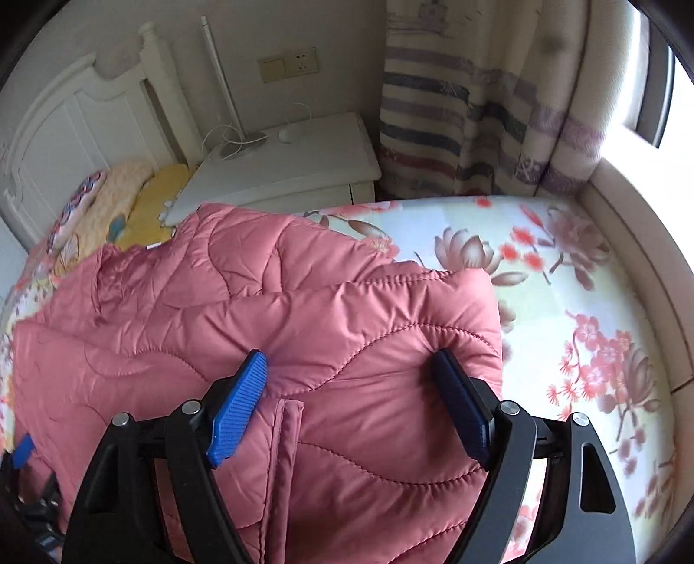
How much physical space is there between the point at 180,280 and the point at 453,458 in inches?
7.31

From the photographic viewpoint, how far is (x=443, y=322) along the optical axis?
0.322ft

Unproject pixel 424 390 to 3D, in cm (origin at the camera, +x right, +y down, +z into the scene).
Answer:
(2.9, 4.0, 9.4)

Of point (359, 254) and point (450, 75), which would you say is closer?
point (359, 254)

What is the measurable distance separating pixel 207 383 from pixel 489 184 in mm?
476

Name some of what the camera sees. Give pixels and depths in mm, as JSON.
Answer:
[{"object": "striped curtain", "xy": [469, 117], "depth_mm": 317}, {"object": "white nightstand", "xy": [295, 169], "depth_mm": 534}, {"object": "floral bedsheet", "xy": [564, 278], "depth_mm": 153}]

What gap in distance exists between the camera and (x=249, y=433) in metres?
0.086

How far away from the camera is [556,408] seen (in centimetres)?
10.7

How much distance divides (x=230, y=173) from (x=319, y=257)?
57.5cm

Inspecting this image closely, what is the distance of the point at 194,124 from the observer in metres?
0.643

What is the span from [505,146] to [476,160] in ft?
0.255

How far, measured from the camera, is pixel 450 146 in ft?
1.518

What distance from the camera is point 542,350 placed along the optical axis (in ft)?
0.421

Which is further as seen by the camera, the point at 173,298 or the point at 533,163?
the point at 533,163

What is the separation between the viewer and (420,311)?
10.0 cm

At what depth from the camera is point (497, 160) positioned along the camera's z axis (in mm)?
360

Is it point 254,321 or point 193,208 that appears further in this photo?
point 193,208

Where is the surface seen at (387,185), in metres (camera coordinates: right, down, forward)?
(0.089, -0.231, 0.582)
